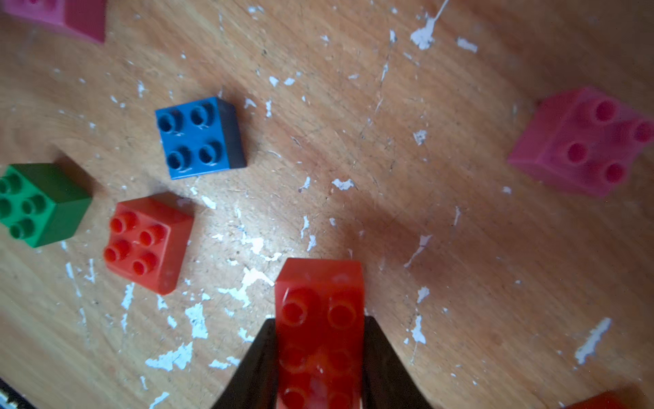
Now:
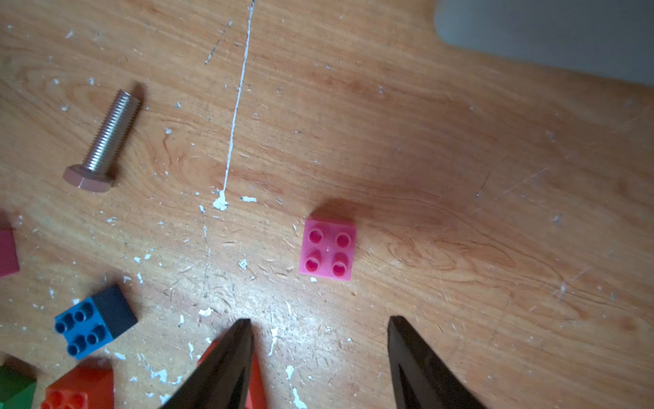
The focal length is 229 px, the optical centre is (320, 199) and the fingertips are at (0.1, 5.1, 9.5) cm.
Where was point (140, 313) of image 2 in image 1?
[253, 156]
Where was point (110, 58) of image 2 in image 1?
out of view
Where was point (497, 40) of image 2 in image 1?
out of view
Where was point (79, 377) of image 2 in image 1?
[156, 208]
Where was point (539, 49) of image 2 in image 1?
out of view
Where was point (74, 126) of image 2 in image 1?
out of view
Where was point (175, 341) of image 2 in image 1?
[287, 208]
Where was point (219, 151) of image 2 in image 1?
out of view
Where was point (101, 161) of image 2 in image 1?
out of view
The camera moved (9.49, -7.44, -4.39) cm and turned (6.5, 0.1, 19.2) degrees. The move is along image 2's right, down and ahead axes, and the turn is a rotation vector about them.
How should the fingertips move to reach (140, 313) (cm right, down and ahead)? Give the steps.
In image 1: (253, 156)
Lens distortion: small, but non-square pixels can throw off triangulation
Depth ≈ 17.2 cm
Right of the camera ≈ -13.5 cm
Down from the camera ≈ 8.0 cm
Offset = (right, down, depth) - fingertips = (-13.5, 8.0, 17.2) - (0.1, 5.1, 9.5) = (-13.6, 2.9, 7.7) cm
Between the fingers? no
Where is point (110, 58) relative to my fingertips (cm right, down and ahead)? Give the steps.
In image 1: out of view, so can't triangulate
Depth ≈ 16.1 cm
Right of the camera ≈ -14.8 cm
Down from the camera ≈ -9.3 cm
Offset = (right, down, depth) - fingertips = (-14.8, -9.3, 16.1) - (0.1, 5.1, 9.5) = (-14.9, -14.4, 6.6) cm
Between the fingers? no
